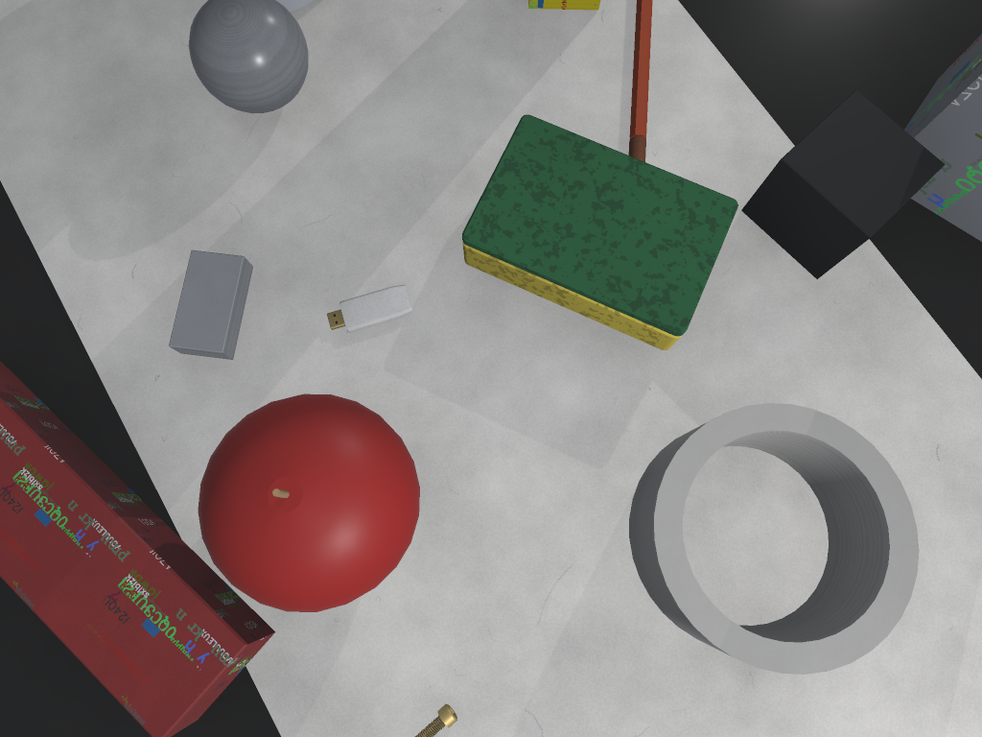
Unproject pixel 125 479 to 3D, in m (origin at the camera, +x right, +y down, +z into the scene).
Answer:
(-0.163, 0.049, 0.312)

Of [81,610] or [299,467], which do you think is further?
[81,610]

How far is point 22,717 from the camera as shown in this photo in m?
0.290

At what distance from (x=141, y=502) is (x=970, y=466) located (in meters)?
0.365

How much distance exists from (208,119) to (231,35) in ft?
0.195

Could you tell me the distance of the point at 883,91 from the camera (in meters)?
0.357

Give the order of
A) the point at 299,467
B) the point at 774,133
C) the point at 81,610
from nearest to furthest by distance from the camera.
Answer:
the point at 299,467 < the point at 81,610 < the point at 774,133

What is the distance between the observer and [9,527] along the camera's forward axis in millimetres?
271

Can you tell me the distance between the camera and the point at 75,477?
0.275 metres

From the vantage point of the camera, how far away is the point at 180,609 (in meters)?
0.264

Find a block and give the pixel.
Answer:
(211, 305)

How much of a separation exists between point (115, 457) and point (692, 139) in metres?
0.311

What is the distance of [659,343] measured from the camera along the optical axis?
1.035 ft

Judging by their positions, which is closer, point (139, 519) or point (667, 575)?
point (667, 575)

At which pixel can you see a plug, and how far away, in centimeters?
(371, 309), 32.3 centimeters

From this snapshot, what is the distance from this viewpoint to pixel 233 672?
10.95 inches

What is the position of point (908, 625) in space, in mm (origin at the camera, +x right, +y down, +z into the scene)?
(176, 108, 297)

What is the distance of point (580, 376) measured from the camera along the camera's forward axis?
321mm

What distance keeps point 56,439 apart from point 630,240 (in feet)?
0.839
